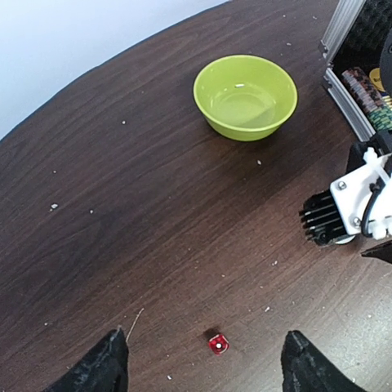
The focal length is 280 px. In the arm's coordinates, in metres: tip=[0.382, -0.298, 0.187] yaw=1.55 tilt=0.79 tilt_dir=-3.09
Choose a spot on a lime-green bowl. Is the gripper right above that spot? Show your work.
Lime-green bowl: pixel (245, 96)
Going straight down, the gripper lands at: (215, 321)
Gap right in the picture ~ 0.040 m
Gap up in the picture ~ 0.258 m
Picture right, in the arm's axes = (cos(yaw), sin(yaw)) = (cos(1.55), sin(1.55)) = (0.021, 1.000)
Picture up, in the arm's axes = (-sin(yaw), cos(yaw)) = (-1.000, 0.021)
Move = gap right * picture right + gap up * picture up = 0.040 * (0.021, 1.000) + 0.258 * (-1.000, 0.021) = (-0.257, 0.045) m
Target = tip + move = (0.382, -0.298) + (-0.257, 0.045) = (0.125, -0.253) m
Length of the move = sqrt((-0.257)**2 + 0.045**2) = 0.261 m
Lined up (within 0.02 m)? 0.261 >= 0.02, so no
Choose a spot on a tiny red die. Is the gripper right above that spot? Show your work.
Tiny red die: pixel (216, 342)
Going straight down, the gripper lands at: (215, 321)
Gap right in the picture ~ 0.001 m
Gap up in the picture ~ -0.022 m
Picture right, in the arm's axes = (cos(yaw), sin(yaw)) = (cos(1.55), sin(1.55)) = (0.021, 1.000)
Picture up, in the arm's axes = (-sin(yaw), cos(yaw)) = (-1.000, 0.021)
Move = gap right * picture right + gap up * picture up = 0.001 * (0.021, 1.000) + (-0.022) * (-1.000, 0.021) = (0.022, 0.001) m
Target = tip + move = (0.382, -0.298) + (0.022, 0.001) = (0.404, -0.297) m
Length of the move = sqrt(0.022**2 + 0.001**2) = 0.022 m
Lined up (within 0.02 m)? 0.022 >= 0.02, so no
